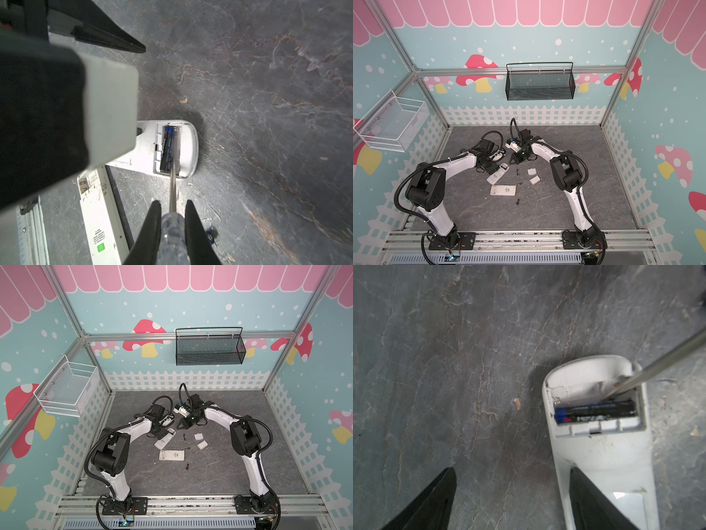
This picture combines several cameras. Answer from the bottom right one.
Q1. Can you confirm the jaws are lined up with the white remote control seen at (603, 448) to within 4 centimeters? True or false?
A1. False.

